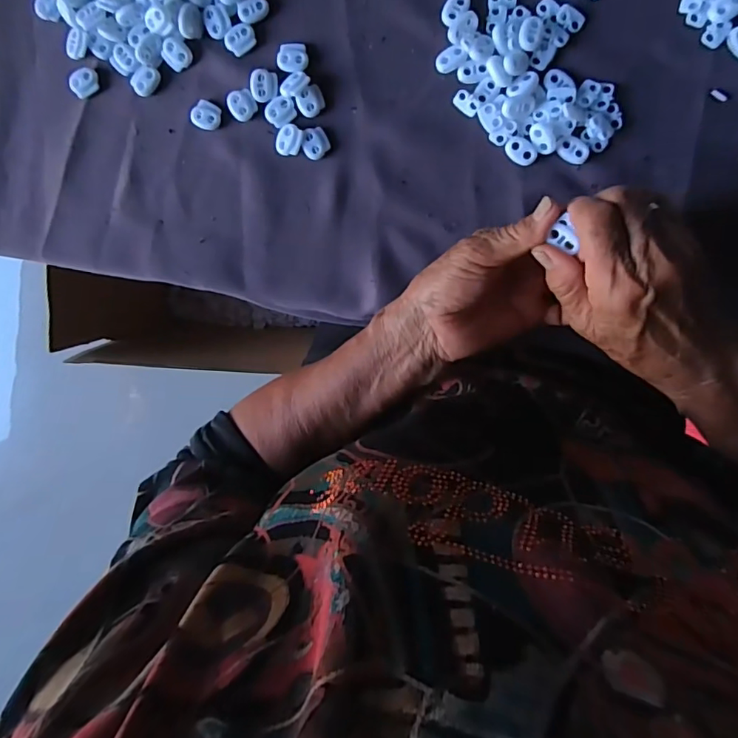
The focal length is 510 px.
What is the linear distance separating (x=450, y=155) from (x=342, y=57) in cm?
10.3

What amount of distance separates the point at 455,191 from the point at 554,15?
5.10 inches

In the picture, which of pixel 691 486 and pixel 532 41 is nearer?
pixel 691 486

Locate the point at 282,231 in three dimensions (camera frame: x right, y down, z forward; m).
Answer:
(-0.065, -0.104, 0.361)

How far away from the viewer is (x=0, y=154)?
0.359 metres

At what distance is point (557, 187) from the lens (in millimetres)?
335

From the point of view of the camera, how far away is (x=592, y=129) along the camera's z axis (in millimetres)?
320

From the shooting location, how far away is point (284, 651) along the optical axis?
0.650 feet

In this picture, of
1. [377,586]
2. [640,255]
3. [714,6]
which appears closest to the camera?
[377,586]

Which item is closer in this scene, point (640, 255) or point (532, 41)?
point (640, 255)

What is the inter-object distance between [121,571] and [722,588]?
25.9cm

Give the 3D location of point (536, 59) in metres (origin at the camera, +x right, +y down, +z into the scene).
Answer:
(0.111, -0.207, 0.311)

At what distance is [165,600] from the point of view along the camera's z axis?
237 mm

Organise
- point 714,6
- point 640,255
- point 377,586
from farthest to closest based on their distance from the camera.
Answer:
point 714,6
point 640,255
point 377,586

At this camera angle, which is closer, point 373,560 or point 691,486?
point 373,560

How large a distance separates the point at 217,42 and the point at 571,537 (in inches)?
14.52

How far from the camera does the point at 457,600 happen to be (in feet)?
0.662

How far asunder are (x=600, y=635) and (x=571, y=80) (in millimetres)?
310

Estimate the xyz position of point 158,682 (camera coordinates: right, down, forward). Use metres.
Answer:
(-0.072, 0.103, 0.188)

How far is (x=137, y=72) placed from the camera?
330 millimetres

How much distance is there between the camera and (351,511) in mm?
229

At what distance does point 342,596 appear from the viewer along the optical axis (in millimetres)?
198

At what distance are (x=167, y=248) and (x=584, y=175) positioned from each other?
306 millimetres
